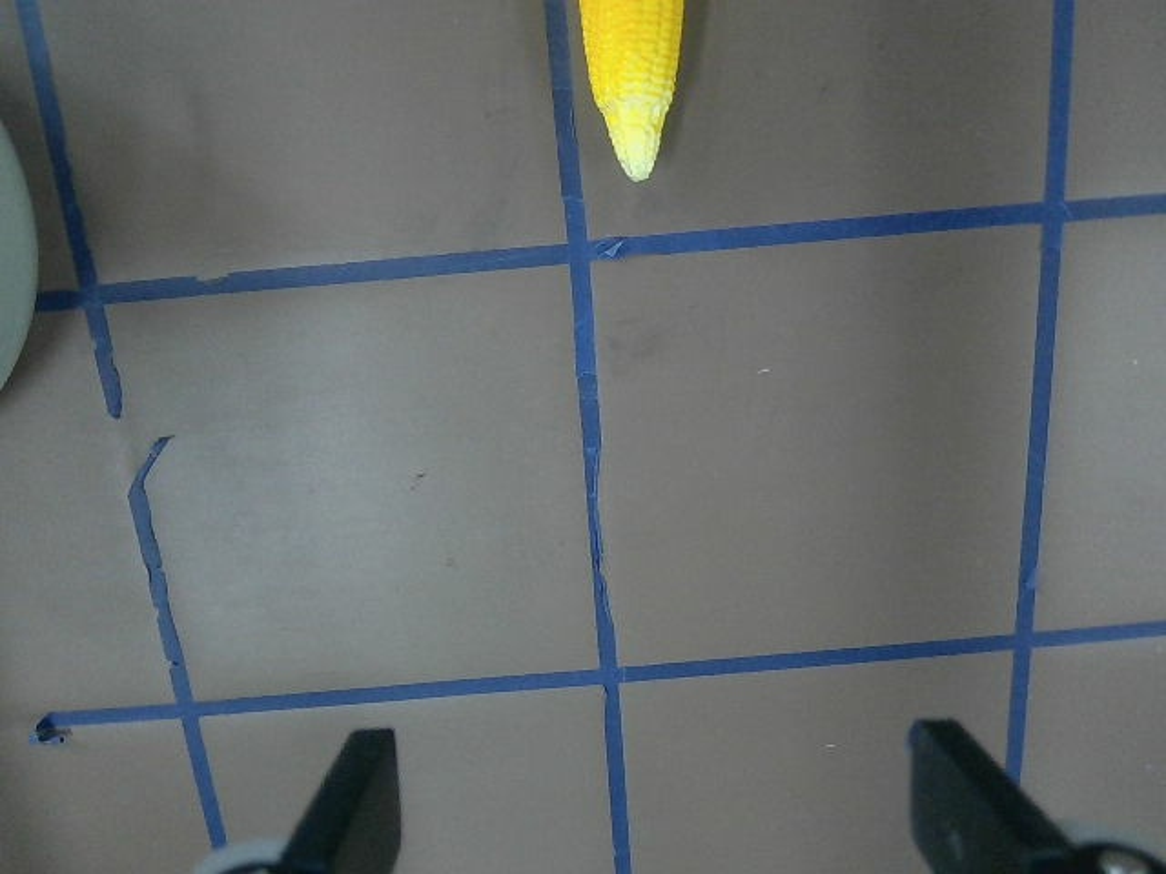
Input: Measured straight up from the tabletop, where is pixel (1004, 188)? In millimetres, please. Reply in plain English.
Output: Pixel (1004, 188) is 0 mm above the tabletop.
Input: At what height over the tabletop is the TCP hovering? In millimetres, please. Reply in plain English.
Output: The fingertips are 293 mm off the tabletop.
